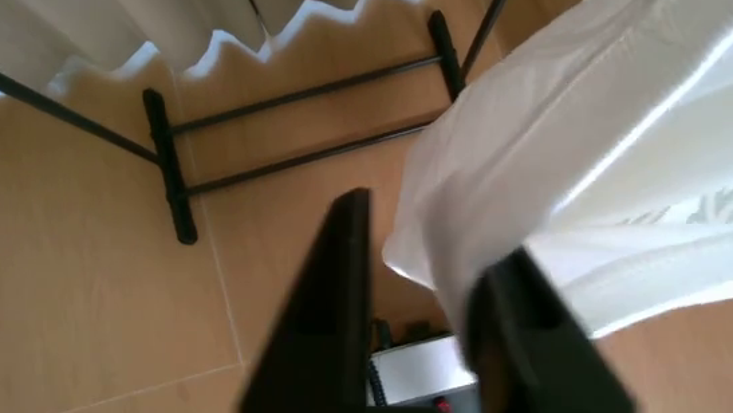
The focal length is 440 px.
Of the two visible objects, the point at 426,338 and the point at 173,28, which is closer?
the point at 426,338

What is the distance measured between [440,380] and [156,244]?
75.9 cm

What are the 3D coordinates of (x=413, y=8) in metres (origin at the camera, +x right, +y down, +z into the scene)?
(0.126, -0.533, 1.186)

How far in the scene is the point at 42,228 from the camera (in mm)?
1102

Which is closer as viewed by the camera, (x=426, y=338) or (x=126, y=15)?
(x=426, y=338)

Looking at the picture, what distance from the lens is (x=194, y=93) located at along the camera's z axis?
1159 millimetres

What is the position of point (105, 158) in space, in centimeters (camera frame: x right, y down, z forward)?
(-67.4, -12.2, 113.4)

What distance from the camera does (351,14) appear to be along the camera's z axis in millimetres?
1189

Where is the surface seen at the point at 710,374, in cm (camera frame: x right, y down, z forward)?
(80.2, 39.2, 97.7)

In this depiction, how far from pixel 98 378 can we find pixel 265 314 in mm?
418

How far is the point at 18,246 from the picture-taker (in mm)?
1095

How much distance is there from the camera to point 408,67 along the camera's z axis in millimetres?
1148

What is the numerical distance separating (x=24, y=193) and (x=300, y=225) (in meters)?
0.71

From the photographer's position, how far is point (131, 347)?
1035 mm

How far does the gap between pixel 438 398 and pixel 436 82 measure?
773 millimetres

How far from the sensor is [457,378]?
2.551 feet

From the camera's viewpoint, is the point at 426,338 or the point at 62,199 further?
the point at 62,199

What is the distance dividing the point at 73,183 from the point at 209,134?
36.8cm

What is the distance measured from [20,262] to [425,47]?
116.3 cm

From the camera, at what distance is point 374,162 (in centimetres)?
111.3

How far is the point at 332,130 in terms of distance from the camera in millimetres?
1133
